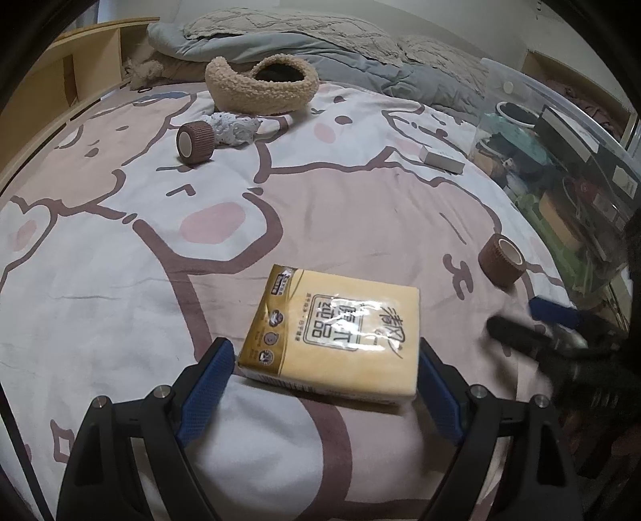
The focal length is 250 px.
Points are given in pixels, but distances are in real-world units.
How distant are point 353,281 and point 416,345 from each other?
0.040 meters

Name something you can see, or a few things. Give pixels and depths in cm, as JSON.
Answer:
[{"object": "yellow tissue pack", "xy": [335, 335], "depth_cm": 9.7}]

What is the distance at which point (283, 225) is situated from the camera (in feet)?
0.539

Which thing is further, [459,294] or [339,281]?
[459,294]

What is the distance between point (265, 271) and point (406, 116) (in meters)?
0.393

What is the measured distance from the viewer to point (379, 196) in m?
0.202

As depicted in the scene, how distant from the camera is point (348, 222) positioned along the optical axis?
174 millimetres

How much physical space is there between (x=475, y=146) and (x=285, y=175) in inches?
13.69

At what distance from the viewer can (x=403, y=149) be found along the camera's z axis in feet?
0.917

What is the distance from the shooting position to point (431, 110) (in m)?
0.377

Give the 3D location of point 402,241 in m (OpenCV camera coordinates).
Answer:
(0.062, -0.025, 0.171)

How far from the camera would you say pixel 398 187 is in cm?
21.8

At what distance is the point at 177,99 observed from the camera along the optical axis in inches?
11.66

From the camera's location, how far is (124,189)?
0.174 m

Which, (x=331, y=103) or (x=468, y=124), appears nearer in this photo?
(x=331, y=103)

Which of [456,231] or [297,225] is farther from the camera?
[456,231]

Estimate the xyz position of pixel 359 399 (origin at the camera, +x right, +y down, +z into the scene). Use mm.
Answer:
(17, 52, 92)

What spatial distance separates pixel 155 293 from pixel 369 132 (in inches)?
12.06
